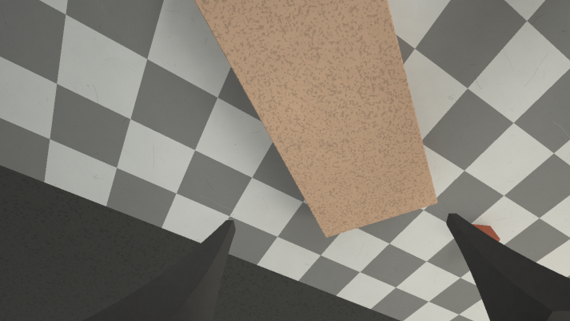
Question: I'm aiming for the spot at 303,109: left or right from here?
A. right B. left
Answer: B

Question: Tell me how the hand must move, in its own frame, to be at the box at pixel 326,92.
A. left 0.4 centimetres, down 4.0 centimetres, forward 9.9 centimetres B. left 0.4 centimetres, up 4.0 centimetres, forward 9.9 centimetres
Answer: B

Question: Before grasping the spot at 59,114, should you move the gripper right?
A. No B. Yes
Answer: A

Question: In the gripper's own frame, what's the up/down move from the current aim to the spot at 303,109?
A. up 2.7 centimetres B. down 2.7 centimetres
Answer: A

